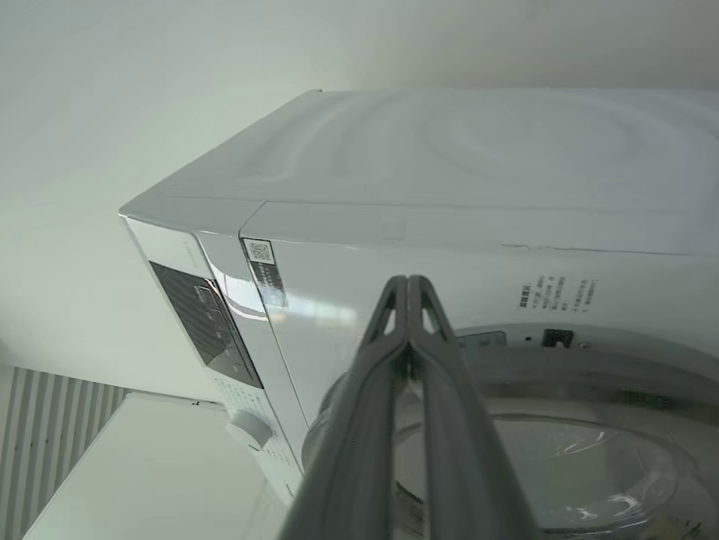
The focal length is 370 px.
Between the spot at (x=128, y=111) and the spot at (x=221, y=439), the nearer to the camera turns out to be the spot at (x=128, y=111).
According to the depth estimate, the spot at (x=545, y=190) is 28.7 cm from the camera.
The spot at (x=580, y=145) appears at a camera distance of 36.1 cm.
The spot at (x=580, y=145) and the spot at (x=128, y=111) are 101.1 cm apart.
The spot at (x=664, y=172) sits 29.2 cm from the camera.
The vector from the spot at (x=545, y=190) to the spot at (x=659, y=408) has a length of 17.6 cm.
